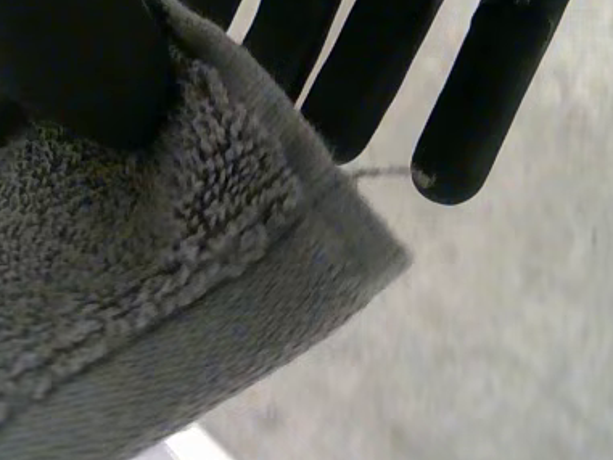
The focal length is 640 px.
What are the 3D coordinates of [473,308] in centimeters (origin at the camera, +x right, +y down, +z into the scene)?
(16.7, 7.7, 66.1)

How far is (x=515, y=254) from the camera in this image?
0.646 meters

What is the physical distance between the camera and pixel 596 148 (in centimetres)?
61.7

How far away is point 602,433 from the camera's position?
63.8 cm

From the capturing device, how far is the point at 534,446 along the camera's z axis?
2.152 ft

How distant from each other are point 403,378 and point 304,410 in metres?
0.115

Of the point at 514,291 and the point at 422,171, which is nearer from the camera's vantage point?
the point at 422,171

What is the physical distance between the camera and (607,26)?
1.984 ft

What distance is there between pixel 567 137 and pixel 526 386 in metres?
0.246

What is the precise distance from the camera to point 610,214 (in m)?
0.619

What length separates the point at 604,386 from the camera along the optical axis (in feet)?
2.081

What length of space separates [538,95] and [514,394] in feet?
0.969

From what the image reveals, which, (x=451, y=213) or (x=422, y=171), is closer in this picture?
(x=422, y=171)

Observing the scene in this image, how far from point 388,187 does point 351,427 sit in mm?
260

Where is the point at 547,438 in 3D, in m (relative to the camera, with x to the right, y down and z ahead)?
(0.233, 0.201, 0.652)

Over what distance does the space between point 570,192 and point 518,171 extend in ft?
0.165

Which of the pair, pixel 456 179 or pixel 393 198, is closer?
pixel 456 179

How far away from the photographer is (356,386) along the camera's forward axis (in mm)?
700

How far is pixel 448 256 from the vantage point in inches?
26.17

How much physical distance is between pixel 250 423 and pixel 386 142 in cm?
35.1

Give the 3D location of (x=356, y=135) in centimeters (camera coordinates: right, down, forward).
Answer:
(1.0, -2.0, 13.3)
